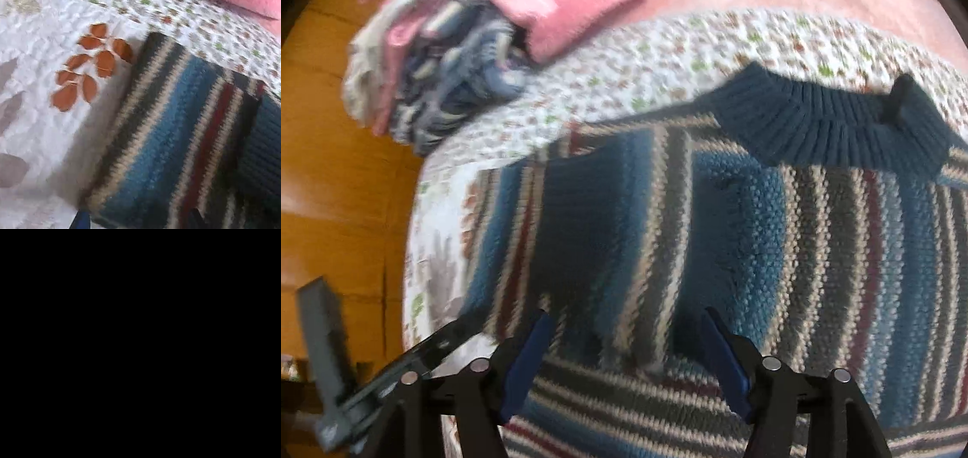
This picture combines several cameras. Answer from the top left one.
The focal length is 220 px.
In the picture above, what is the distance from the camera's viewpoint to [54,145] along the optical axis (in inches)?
6.33

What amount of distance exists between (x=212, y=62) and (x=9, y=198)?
23.5cm

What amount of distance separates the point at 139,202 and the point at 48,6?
0.746ft

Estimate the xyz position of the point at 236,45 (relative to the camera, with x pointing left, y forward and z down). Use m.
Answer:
(-0.120, 0.250, -0.093)

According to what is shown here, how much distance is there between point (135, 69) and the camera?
19.5cm

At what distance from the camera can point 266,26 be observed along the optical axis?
305mm

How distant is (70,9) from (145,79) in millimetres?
127

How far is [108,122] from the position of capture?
17.6cm

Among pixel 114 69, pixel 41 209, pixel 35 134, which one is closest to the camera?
pixel 41 209

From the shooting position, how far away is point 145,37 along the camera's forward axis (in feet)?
0.720

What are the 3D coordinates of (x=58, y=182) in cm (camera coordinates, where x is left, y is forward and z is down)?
(6.3, 15.1, 5.0)

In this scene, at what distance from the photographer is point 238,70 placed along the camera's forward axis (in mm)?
234

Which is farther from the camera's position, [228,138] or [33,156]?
[228,138]

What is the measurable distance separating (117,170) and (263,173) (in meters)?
0.116

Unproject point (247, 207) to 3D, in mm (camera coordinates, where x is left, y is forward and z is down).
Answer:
(-93, 156, 74)

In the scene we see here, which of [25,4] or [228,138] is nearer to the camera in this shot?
[228,138]

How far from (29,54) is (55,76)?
41 millimetres

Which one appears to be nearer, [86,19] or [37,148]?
[37,148]

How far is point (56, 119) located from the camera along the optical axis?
0.169 meters

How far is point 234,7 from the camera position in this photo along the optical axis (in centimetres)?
29.8

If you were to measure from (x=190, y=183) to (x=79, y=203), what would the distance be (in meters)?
0.086

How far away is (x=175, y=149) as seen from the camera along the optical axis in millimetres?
162

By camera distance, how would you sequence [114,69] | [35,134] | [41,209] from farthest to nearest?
[114,69] > [35,134] > [41,209]
